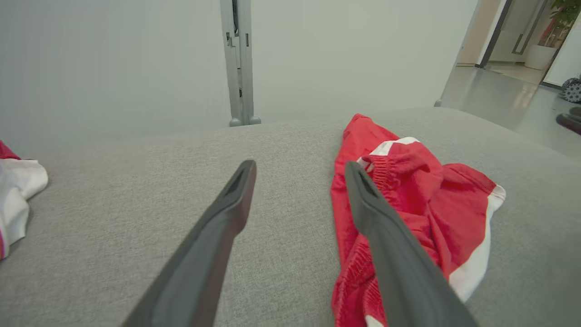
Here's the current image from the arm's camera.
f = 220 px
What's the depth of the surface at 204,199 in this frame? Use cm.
24.9 centimetres
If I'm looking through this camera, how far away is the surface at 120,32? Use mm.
523 millimetres
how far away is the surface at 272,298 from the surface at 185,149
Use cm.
25.2 centimetres
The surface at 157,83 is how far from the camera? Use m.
0.611 metres
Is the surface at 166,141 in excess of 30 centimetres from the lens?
Yep
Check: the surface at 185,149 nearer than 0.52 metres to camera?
Yep
